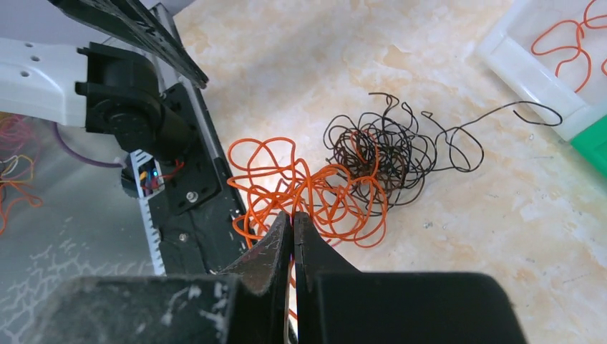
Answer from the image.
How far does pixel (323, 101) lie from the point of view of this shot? 15.0in
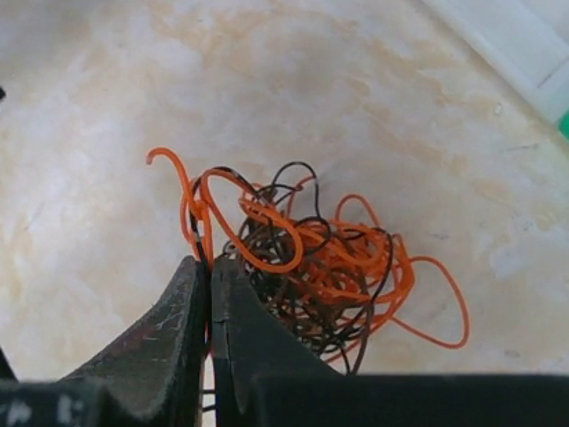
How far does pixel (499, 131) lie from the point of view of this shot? 11.8in
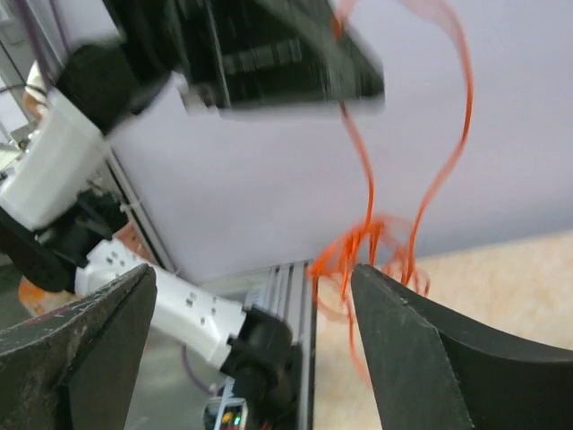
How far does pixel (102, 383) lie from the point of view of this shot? 3.7in
